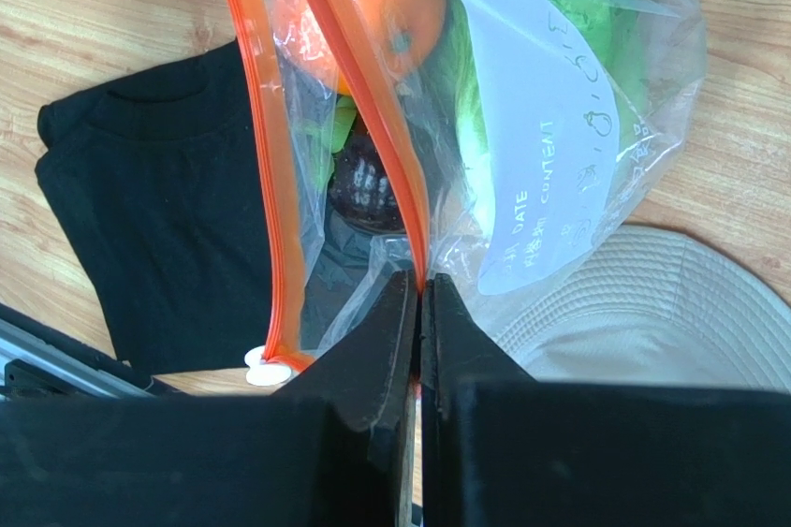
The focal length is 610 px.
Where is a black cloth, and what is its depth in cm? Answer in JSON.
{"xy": [148, 166], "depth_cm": 42.8}
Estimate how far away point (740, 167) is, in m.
0.31
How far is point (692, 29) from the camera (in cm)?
29.6
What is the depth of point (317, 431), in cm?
3.7
